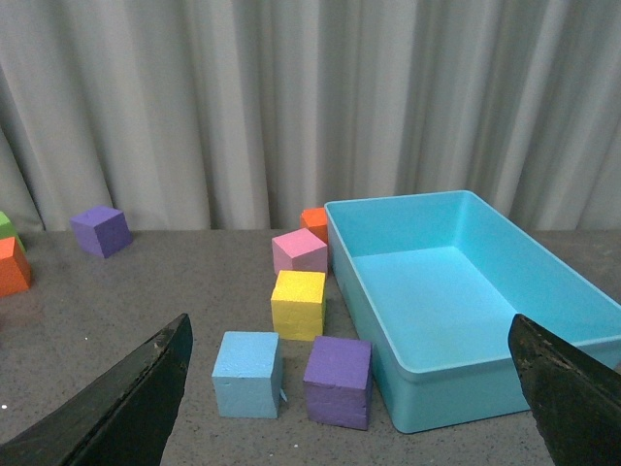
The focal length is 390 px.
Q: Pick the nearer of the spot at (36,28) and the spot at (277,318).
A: spot at (277,318)
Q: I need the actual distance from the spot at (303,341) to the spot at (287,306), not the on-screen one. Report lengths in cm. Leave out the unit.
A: 5.7
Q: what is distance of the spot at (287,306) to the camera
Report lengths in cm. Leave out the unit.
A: 44.9
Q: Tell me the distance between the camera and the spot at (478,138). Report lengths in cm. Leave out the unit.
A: 66.7
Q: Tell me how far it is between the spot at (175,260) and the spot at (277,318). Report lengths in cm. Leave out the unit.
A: 25.6
